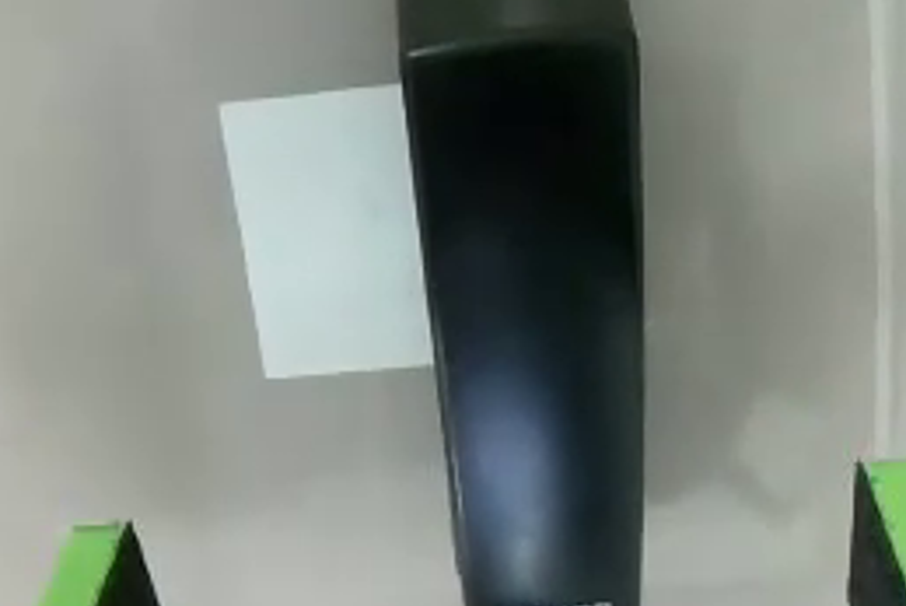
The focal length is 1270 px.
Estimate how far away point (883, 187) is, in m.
0.205
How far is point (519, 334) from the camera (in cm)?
16.4
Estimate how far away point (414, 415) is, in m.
0.222
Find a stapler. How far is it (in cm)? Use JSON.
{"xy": [526, 313], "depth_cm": 16.2}
